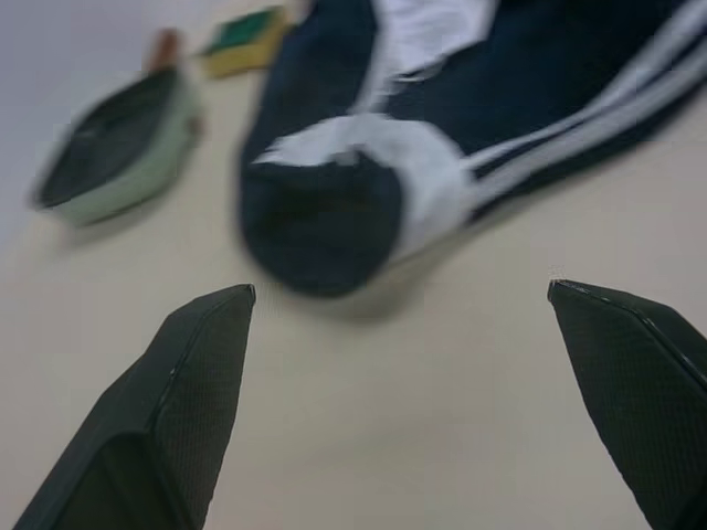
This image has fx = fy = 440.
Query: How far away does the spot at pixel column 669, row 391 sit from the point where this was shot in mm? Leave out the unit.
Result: 64
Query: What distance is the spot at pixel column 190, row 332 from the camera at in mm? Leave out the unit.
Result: 72
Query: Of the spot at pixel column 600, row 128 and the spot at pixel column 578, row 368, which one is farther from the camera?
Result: spot at pixel column 600, row 128
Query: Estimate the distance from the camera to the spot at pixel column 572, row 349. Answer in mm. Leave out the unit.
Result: 93
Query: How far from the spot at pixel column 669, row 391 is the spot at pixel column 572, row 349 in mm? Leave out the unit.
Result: 29
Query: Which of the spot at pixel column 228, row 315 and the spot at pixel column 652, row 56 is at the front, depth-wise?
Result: spot at pixel column 228, row 315
